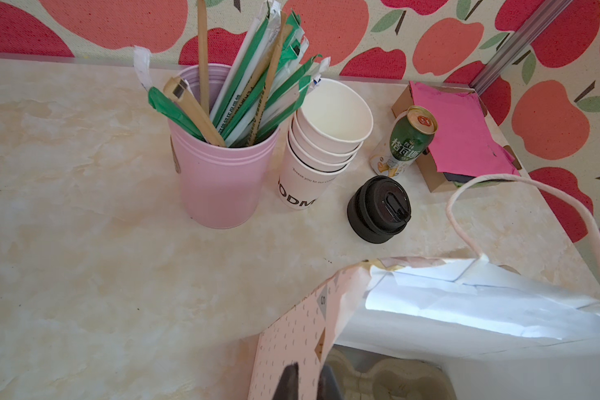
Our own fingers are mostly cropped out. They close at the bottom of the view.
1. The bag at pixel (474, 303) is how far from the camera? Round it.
about 16 centimetres
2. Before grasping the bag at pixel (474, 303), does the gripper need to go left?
no
